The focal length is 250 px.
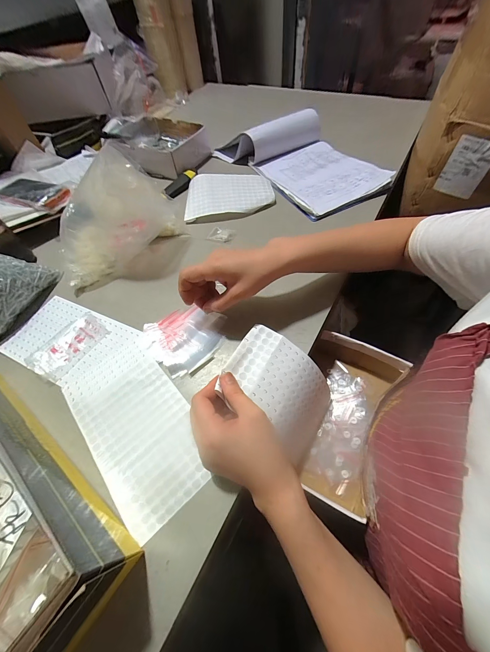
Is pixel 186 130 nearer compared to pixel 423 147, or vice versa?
pixel 423 147

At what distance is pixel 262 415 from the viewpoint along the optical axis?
0.860 ft

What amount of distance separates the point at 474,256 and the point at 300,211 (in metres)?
0.343

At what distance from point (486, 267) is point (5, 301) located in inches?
25.62

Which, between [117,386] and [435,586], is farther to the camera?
[117,386]

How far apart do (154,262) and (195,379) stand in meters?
0.269

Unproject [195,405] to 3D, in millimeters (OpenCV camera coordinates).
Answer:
(-53, 85, 269)

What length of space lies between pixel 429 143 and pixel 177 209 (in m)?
0.568

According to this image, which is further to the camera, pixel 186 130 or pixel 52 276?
pixel 186 130

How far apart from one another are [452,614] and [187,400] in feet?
0.930

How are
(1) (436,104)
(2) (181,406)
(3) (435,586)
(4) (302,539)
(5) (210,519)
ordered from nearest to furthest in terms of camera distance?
(3) (435,586) → (4) (302,539) → (5) (210,519) → (2) (181,406) → (1) (436,104)

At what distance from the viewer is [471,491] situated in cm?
16.3

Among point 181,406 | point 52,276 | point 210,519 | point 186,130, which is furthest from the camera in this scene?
point 186,130

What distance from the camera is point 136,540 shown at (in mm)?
259

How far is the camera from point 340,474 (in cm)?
37.1

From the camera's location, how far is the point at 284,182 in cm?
59.2

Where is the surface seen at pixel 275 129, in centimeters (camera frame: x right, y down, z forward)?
(7.5, -48.2, 62.2)

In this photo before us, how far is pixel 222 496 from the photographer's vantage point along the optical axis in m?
0.277

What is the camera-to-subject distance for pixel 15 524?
0.703 ft

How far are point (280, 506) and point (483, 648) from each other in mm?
147

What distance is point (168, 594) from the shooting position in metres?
0.238

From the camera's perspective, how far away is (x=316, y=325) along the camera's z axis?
0.388m

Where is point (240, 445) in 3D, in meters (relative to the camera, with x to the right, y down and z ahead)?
(-0.005, 0.117, 0.245)
